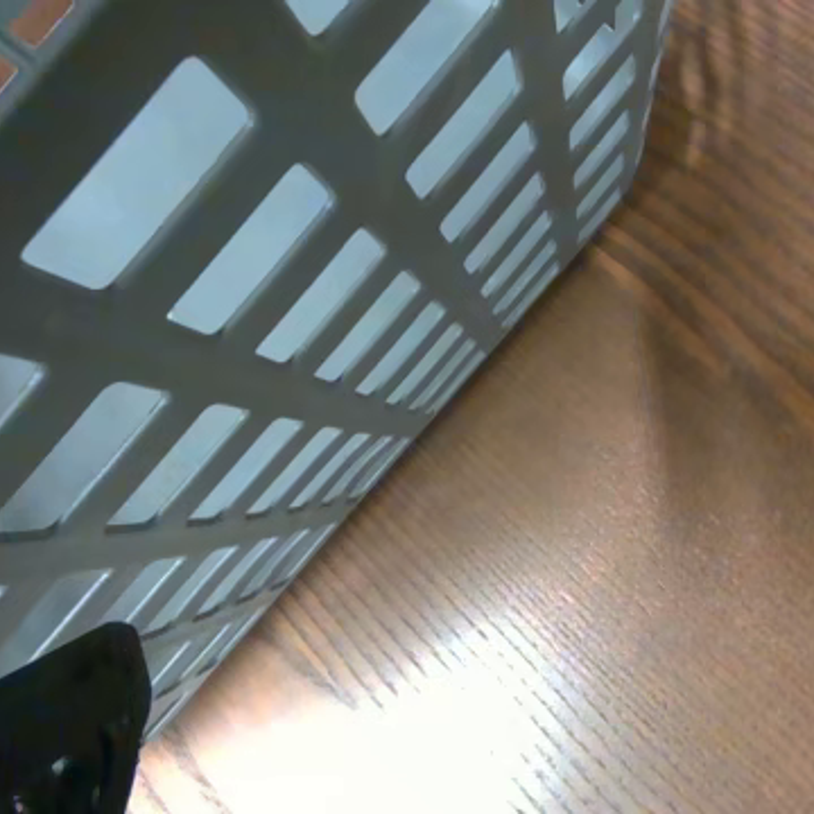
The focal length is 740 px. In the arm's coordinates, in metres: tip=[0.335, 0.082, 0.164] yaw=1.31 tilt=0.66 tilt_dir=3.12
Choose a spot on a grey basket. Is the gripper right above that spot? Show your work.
Grey basket: at (163, 256)
Where the gripper would land: (575, 590)
Gap right in the picture ≈ -0.031 m
Gap up in the picture ≈ 0.047 m
Picture right, in the arm's axes = (cos(yaw), sin(yaw)) = (cos(1.31), sin(1.31)) = (0.258, 0.966)
Picture up, in the arm's axes = (-sin(yaw), cos(yaw)) = (-0.966, 0.258)
Move = gap right × picture right + gap up × picture up = -0.031 × (0.258, 0.966) + 0.047 × (-0.966, 0.258) = (-0.053, -0.018) m
Goal = tip + move = (0.335, 0.082) + (-0.053, -0.018) = (0.282, 0.064) m
Length of the move = √((-0.053)² + (-0.018)²) = 0.056 m
Lined up (within 0.02 m)? 0.056 ≥ 0.02, so no
